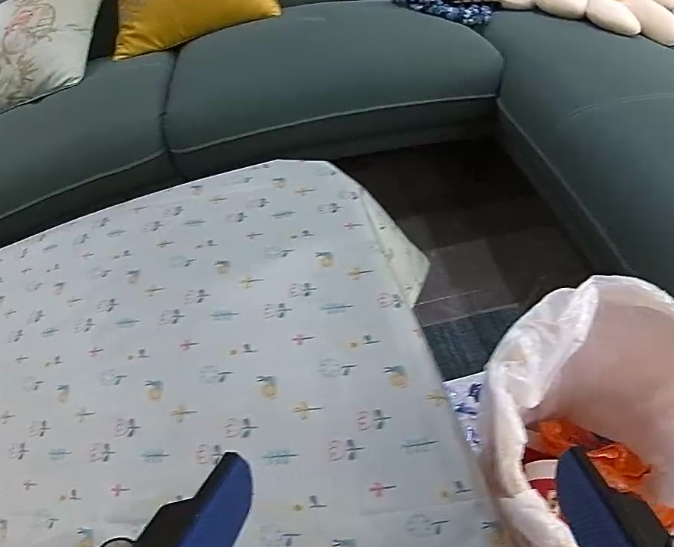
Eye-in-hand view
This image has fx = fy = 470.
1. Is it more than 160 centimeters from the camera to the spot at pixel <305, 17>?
No.
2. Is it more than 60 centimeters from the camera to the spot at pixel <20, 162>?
Yes.
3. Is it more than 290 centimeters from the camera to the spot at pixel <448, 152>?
No.
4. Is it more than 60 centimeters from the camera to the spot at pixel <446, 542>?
No.
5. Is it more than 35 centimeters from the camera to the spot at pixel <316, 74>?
Yes.
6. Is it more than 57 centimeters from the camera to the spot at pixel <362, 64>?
Yes.
